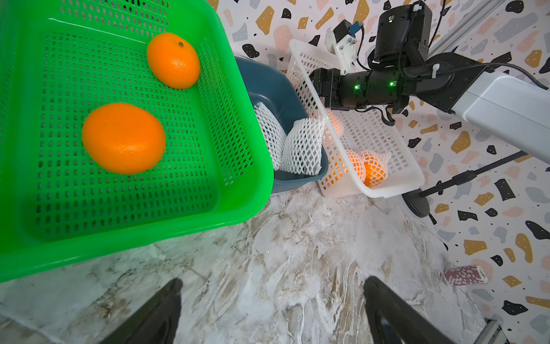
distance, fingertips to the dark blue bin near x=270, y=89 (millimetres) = 386
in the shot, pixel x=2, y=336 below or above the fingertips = below
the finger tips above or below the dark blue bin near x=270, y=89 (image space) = below
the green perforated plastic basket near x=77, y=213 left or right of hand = left
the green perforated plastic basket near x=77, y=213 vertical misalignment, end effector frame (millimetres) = down: 28
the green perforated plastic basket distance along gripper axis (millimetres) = 97
